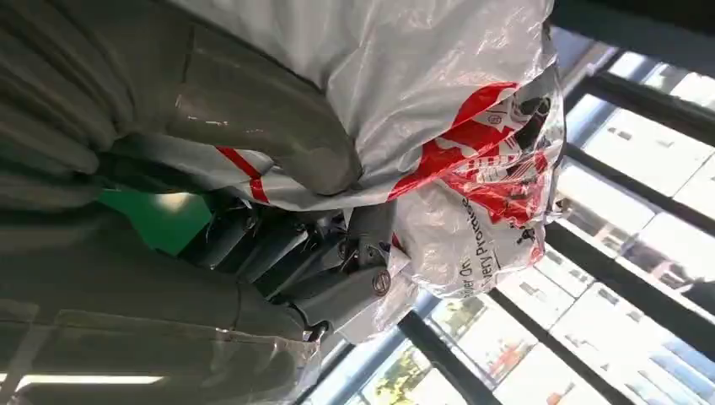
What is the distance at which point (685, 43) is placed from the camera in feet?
0.84

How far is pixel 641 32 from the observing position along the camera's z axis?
27.0 centimetres

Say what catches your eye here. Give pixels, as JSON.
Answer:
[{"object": "parcel", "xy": [456, 126]}]

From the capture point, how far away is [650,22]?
257mm

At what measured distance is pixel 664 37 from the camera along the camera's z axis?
26.1 centimetres

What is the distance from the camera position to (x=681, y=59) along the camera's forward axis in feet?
0.87
